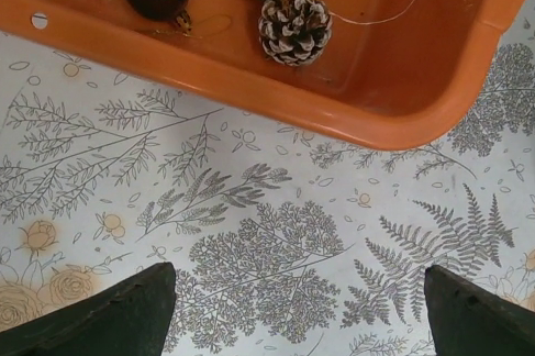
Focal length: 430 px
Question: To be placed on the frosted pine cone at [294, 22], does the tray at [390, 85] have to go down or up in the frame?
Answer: up

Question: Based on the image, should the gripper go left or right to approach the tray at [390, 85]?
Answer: right

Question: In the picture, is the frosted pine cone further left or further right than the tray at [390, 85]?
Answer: left

